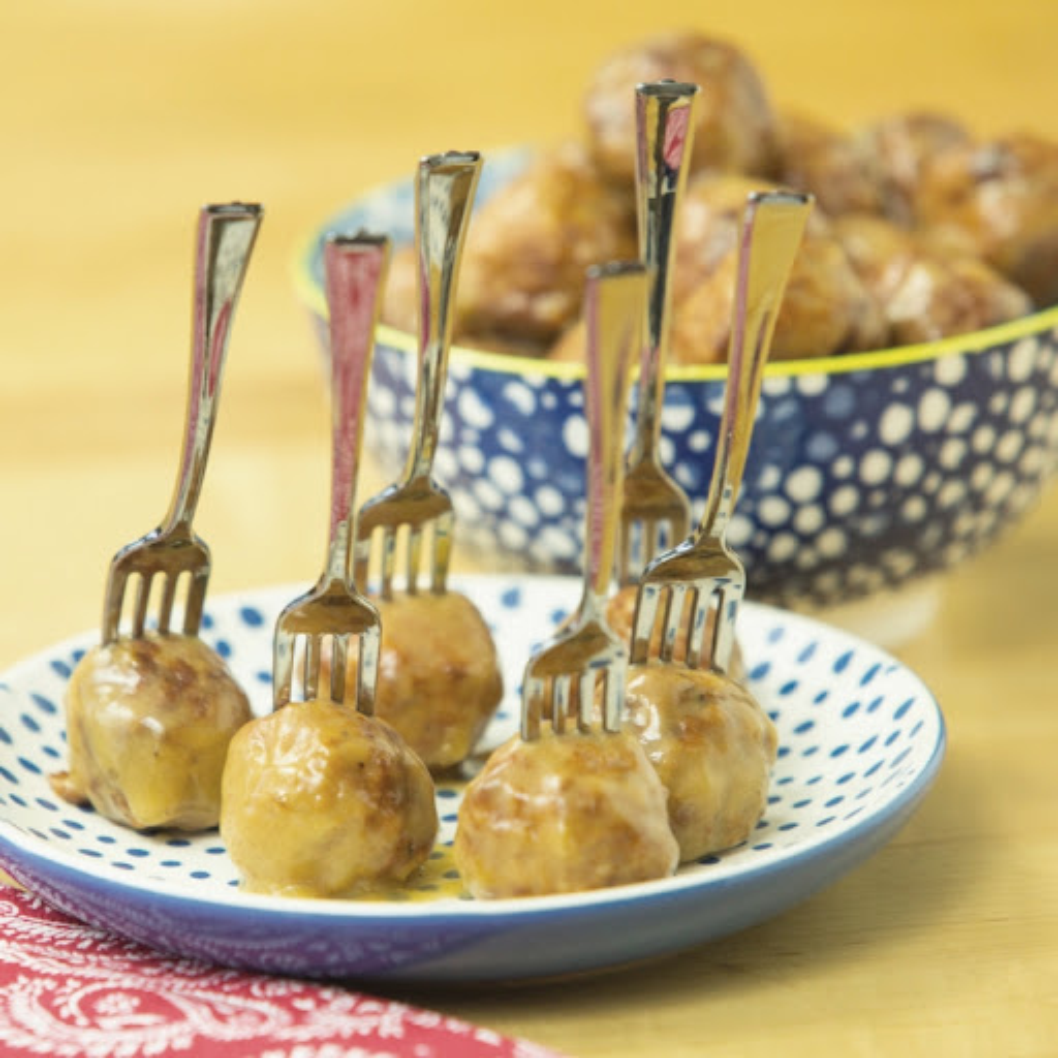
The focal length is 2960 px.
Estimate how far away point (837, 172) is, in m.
0.695
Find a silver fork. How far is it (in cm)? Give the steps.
Location: (656, 226)
Endpoints: (635, 581), (668, 81)
Size in pixels = √((668 - 635)² + (581 - 81)²) = 501 px
Real size ≈ 9.0 cm
Distance = focal length · real size / size in pixels = 2960 · 9.0 / 501 = 53.2 cm
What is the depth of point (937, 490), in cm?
62.7
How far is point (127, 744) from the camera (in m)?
0.518
